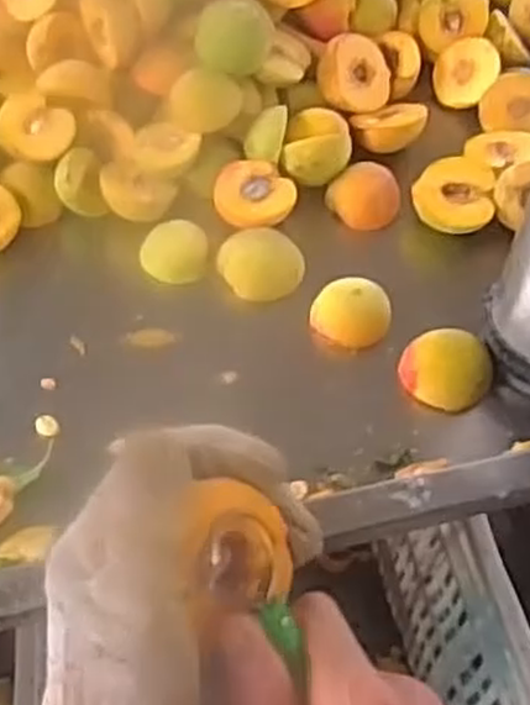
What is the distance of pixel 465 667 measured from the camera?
2.402 feet

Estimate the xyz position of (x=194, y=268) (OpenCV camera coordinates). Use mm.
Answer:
(-54, -64, 679)

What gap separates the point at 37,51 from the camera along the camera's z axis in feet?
2.397

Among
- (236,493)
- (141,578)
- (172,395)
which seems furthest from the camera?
(172,395)

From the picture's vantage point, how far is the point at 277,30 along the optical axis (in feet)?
2.530

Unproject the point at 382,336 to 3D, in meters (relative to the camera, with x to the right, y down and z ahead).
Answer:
(0.084, -0.012, 0.653)

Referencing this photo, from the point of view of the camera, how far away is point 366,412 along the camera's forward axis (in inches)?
24.16

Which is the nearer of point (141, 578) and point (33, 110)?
point (141, 578)

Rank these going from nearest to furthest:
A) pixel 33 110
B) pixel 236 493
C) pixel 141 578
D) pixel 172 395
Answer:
pixel 141 578, pixel 236 493, pixel 172 395, pixel 33 110

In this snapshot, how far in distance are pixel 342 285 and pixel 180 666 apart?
39.6 cm

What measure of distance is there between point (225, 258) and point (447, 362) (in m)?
0.186

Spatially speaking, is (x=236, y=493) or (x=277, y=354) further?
(x=277, y=354)

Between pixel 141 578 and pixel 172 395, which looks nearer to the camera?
pixel 141 578

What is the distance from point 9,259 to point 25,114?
0.115m

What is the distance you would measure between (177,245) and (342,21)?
0.289 meters

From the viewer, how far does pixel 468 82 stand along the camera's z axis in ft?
2.719

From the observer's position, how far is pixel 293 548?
33.6 cm

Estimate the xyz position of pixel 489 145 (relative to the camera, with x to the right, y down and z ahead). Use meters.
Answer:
(0.188, -0.174, 0.761)

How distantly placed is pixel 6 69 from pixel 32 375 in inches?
11.60

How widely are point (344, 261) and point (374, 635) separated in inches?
14.84

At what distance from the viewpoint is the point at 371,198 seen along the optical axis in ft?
2.397

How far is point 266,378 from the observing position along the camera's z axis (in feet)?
2.063

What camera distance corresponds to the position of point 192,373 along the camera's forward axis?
0.627 metres
